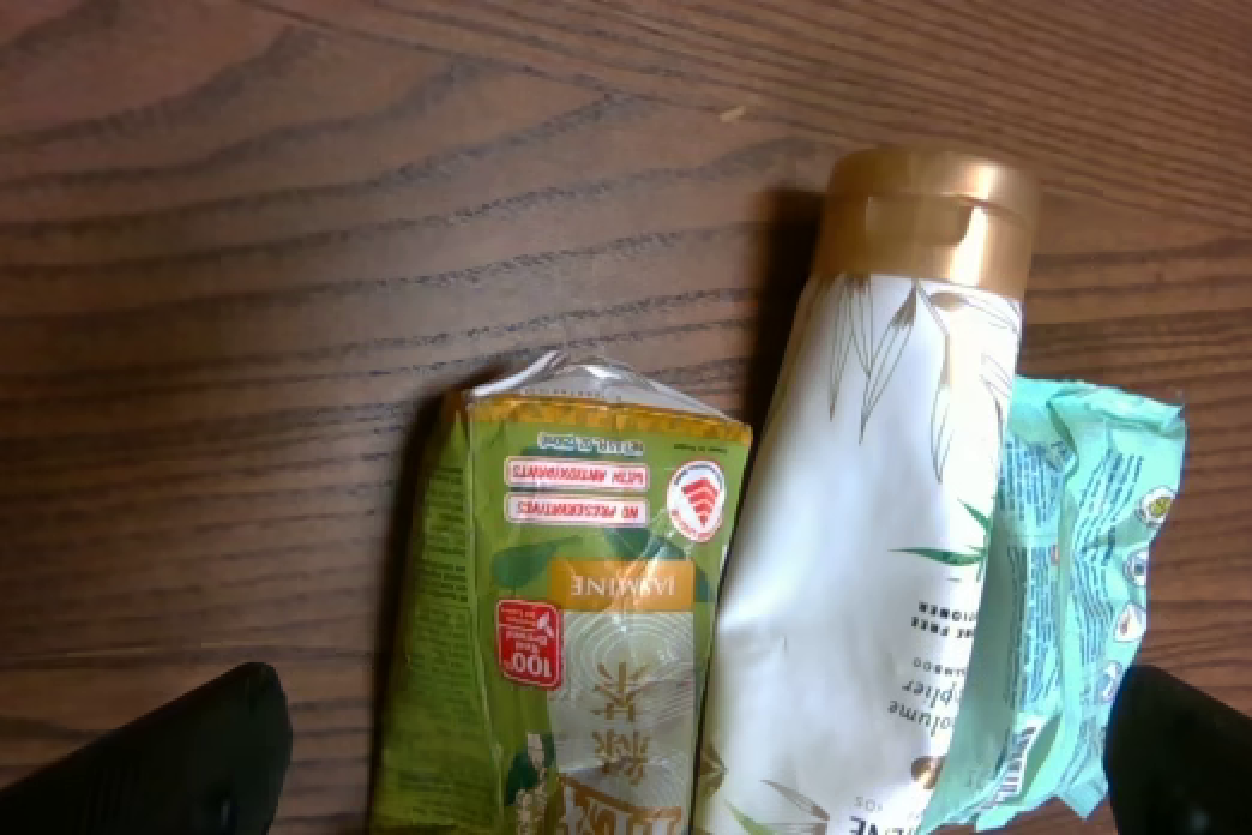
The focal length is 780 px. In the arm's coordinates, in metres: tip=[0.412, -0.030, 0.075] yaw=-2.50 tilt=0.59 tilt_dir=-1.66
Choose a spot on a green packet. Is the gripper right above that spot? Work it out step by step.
Green packet: at (574, 649)
Spot straight below the gripper: (582, 627)
Offset right in the picture ≈ -0.001 m
Offset up in the picture ≈ -0.004 m
Picture right, in the arm's axes = (cos(yaw), sin(yaw)) = (cos(-2.50), sin(-2.50)) = (-0.801, -0.598)
Picture up, in the arm's axes = (-sin(yaw), cos(yaw)) = (0.598, -0.801)
Move = offset right · picture right + offset up · picture up = -0.001 · (-0.801, -0.598) + (-0.004) · (0.598, -0.801) = (-0.002, 0.004) m
New position = tip + move = (0.412, -0.030) + (-0.002, 0.004) = (0.410, -0.026) m
Length of the move = √((-0.002)² + 0.004²) = 0.004 m
Lined up (within 0.02 m)? 0.004 < 0.02, so yes
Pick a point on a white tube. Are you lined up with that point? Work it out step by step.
White tube: at (874, 529)
Spot straight below the gripper: (582, 627)
Offset right in the picture ≈ 0.064 m
Offset up in the picture ≈ 0.012 m
Picture right, in the arm's axes = (cos(yaw), sin(yaw)) = (cos(-2.50), sin(-2.50)) = (-0.801, -0.598)
Picture up, in the arm's axes = (-sin(yaw), cos(yaw)) = (0.598, -0.801)
Move = offset right · picture right + offset up · picture up = 0.064 · (-0.801, -0.598) + 0.012 · (0.598, -0.801) = (-0.044, -0.048) m
New position = tip + move = (0.412, -0.030) + (-0.044, -0.048) = (0.368, -0.078) m
Length of the move = √((-0.044)² + (-0.048)²) = 0.065 m
Lined up (within 0.02 m)? 0.065 ≥ 0.02, so no
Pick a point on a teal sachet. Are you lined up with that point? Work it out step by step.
Teal sachet: at (1078, 601)
Spot straight below the gripper: (582, 627)
Offset right in the picture ≈ 0.143 m
Offset up in the picture ≈ -0.014 m (measured in the arm's xy plane; from this camera angle, the point appears above the landing spot)
Picture right, in the arm's axes = (cos(yaw), sin(yaw)) = (cos(-2.50), sin(-2.50)) = (-0.801, -0.598)
Picture up, in the arm's axes = (-sin(yaw), cos(yaw)) = (0.598, -0.801)
Move = offset right · picture right + offset up · picture up = 0.143 · (-0.801, -0.598) + (-0.014) · (0.598, -0.801) = (-0.123, -0.074) m
New position = tip + move = (0.412, -0.030) + (-0.123, -0.074) = (0.289, -0.104) m
Length of the move = √((-0.123)² + (-0.074)²) = 0.144 m
Lined up (within 0.02 m)? 0.144 ≥ 0.02, so no
